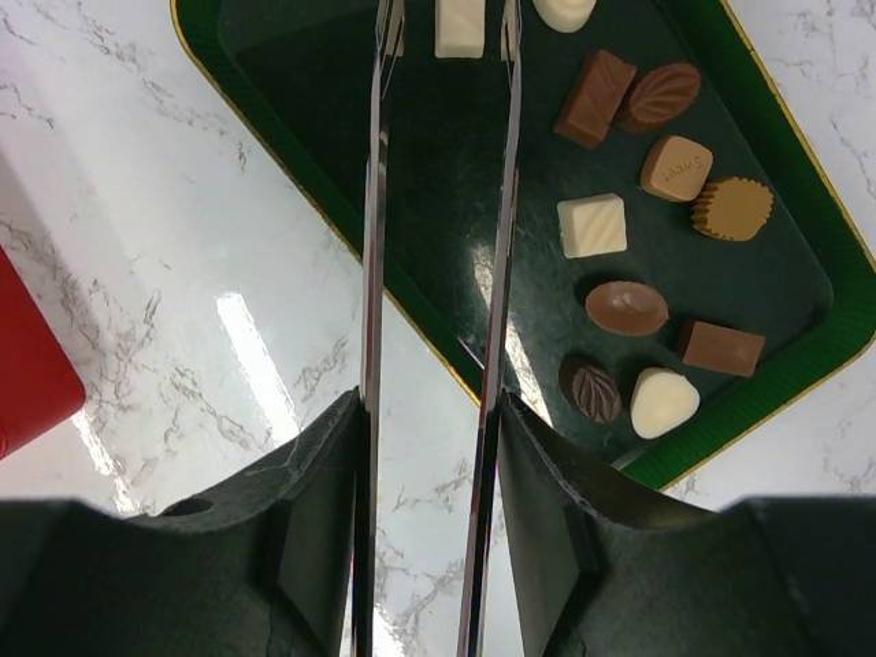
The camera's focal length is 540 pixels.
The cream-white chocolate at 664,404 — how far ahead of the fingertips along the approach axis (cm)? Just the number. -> 5.6
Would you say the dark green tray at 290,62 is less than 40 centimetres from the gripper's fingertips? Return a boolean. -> true
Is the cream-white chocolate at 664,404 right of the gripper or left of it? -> right
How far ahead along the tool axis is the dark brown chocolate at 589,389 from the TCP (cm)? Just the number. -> 6.3
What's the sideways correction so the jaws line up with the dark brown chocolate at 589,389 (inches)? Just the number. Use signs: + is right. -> +3.0
